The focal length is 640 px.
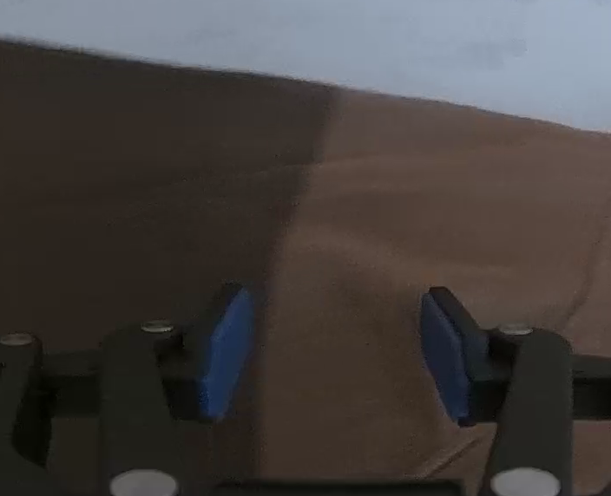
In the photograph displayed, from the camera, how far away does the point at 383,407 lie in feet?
0.57

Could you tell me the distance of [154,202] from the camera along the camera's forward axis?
0.645ft

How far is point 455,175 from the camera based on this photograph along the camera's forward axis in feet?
0.66

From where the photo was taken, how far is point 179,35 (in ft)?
0.73

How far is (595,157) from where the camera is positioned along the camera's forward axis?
0.665ft

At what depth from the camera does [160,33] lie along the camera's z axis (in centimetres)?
22.2

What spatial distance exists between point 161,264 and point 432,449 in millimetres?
93

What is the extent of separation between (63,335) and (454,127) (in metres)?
0.14

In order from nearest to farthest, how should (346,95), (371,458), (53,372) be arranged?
(53,372) → (371,458) → (346,95)

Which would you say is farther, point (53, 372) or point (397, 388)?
point (397, 388)

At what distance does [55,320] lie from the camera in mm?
183

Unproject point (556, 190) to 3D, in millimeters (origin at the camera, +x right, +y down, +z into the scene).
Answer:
(81, -17, 199)

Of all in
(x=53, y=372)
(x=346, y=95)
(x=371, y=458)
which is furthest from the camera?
(x=346, y=95)

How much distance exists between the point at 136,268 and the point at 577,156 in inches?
5.77

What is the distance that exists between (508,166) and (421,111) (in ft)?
0.11

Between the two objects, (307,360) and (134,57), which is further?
(134,57)

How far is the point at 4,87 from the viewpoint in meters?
0.21

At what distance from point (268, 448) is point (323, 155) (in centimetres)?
9.1

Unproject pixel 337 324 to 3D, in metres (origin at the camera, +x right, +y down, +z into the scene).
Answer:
(0.009, 0.022, 0.182)

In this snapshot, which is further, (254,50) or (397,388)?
(254,50)

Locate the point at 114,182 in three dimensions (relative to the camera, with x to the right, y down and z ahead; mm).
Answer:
(-61, -20, 199)

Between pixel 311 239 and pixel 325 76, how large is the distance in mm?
60

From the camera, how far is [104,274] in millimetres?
189
